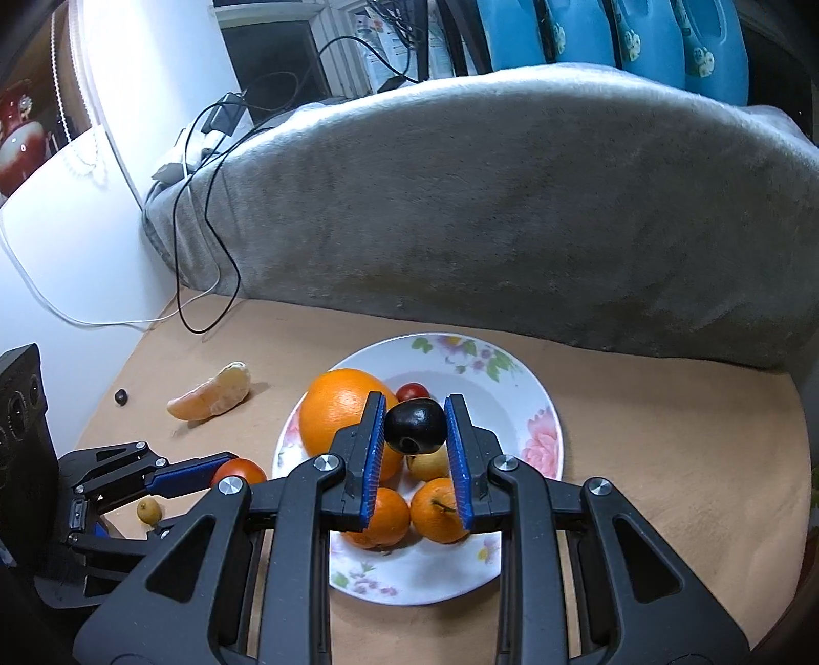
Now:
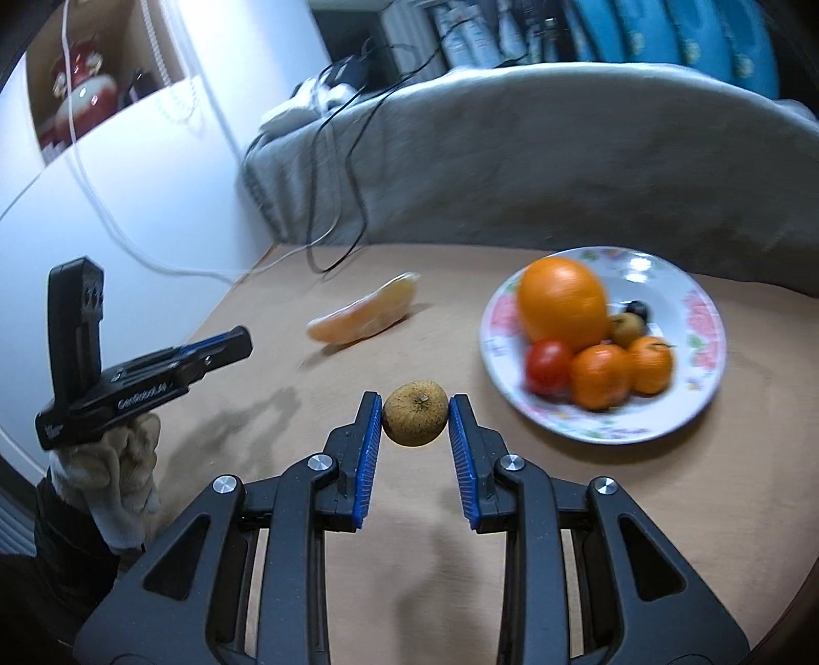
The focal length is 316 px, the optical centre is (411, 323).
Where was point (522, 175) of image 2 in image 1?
[353, 243]
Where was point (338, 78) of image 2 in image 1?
[212, 123]
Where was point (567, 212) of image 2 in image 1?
[410, 282]
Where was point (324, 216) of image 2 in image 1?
[210, 267]
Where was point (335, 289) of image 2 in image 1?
[209, 351]
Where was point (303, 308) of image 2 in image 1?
[184, 371]
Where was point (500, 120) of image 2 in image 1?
[318, 182]
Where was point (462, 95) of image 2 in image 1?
[277, 156]
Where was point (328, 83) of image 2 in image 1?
[204, 130]
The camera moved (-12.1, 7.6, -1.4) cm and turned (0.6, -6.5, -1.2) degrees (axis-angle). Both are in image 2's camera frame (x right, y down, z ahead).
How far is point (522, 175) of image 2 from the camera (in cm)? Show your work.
In image 1: (353, 243)
Lens distortion: too large to triangulate
Depth ~ 25.9 cm
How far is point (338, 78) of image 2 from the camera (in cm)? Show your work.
In image 1: (212, 123)
Lens distortion: too large to triangulate
Depth ~ 33.7 cm
